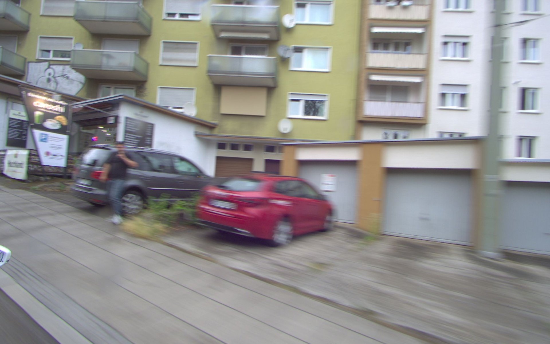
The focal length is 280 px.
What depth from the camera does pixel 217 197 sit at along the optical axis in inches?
216

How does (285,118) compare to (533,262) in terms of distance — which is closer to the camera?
(533,262)

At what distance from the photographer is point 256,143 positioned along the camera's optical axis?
1689cm

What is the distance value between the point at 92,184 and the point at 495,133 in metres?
9.78

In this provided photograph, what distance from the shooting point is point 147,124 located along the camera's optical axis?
1355 cm

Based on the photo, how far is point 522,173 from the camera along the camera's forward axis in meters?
8.73

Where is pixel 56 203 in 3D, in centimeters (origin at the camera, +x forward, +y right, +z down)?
(714, -556, 57)

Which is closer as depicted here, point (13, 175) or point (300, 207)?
point (300, 207)

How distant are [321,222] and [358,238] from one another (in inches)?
40.0

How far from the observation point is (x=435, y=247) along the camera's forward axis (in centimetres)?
744

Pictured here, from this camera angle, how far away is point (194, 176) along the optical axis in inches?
334

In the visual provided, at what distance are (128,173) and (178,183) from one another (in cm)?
173

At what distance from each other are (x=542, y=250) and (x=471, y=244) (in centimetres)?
270

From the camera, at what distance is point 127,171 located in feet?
20.6

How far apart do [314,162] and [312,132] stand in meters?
6.32

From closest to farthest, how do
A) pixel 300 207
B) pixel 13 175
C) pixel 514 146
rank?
pixel 300 207 → pixel 13 175 → pixel 514 146

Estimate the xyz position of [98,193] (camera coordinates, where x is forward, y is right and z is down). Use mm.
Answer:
(6381, -4014, 287)

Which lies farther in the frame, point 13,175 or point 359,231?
point 13,175

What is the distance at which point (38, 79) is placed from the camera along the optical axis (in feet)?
58.6

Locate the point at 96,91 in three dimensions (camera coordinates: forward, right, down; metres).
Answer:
(17.60, -11.22, -5.26)

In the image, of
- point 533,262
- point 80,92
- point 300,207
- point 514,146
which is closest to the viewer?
point 300,207

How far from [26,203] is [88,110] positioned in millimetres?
8235

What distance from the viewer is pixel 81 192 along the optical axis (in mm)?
6570
